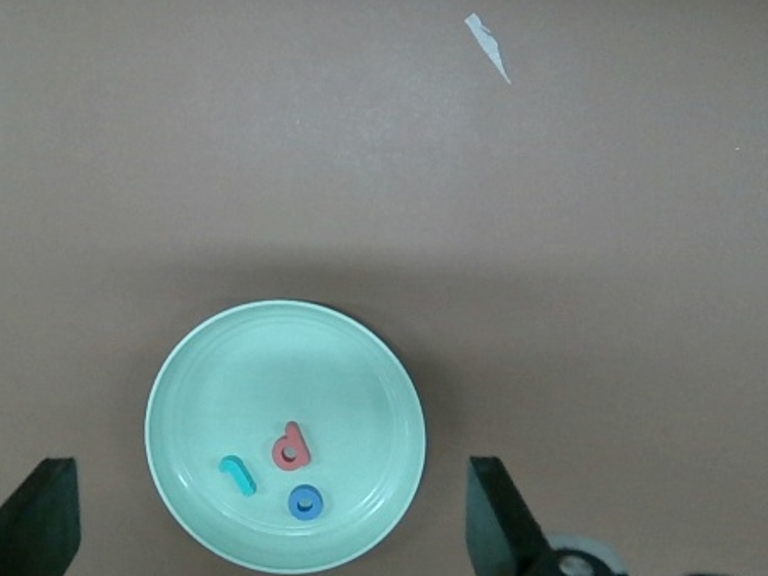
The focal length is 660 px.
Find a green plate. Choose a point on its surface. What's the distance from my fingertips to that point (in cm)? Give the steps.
Where the fingertips would meet: at (274, 471), depth ≈ 16.4 cm
Green plate: at (271, 364), depth ≈ 47.8 cm
Ahead = object depth - fingertip depth = 47.8 - 16.4 = 31.4 cm
Right of the fingertips ≈ -2.2 cm
Down from the fingertips ≈ 4.0 cm
Distance = √(ahead² + right² + down²) = √(31.4² + (-2.2)² + 4.0²) = 31.7 cm
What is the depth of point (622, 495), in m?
0.467
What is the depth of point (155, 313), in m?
0.487
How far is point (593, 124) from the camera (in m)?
0.452
